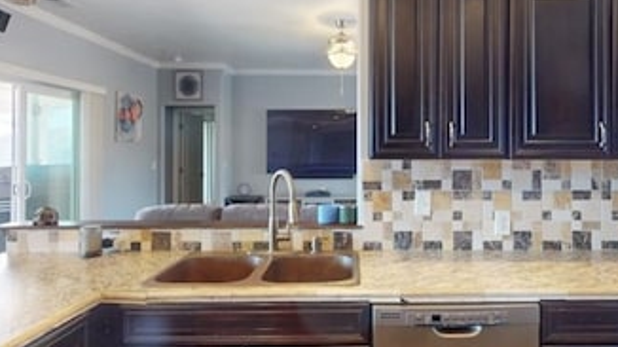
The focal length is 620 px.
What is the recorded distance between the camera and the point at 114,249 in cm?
309

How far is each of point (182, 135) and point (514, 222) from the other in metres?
6.88

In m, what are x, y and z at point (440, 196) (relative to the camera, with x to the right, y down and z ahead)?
(0.65, 0.11, 2.97)

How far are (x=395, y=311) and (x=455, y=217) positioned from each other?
93cm

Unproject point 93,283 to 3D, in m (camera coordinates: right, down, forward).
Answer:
(-0.81, 0.42, 2.40)

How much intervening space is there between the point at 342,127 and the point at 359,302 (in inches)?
268

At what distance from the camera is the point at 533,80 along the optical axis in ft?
8.51

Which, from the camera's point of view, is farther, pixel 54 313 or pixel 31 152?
pixel 31 152

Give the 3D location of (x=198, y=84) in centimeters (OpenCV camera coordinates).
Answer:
(-151, -122, 876)

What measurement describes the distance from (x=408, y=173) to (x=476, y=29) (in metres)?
0.75

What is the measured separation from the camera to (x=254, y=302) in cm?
225

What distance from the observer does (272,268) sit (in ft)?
9.42

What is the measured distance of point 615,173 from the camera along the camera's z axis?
2.90 metres

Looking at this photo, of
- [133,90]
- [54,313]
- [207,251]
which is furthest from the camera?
[133,90]

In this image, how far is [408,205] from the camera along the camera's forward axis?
2.99 metres

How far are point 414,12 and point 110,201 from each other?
18.3 feet

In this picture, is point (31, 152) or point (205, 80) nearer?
point (31, 152)

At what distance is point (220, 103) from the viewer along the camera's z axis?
29.1 ft

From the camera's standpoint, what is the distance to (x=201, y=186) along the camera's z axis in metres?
9.13

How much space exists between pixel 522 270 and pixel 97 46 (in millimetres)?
5783

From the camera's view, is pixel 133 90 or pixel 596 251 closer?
pixel 596 251

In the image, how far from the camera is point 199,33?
6644mm

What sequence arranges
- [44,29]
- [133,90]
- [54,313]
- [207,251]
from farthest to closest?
[133,90], [44,29], [207,251], [54,313]
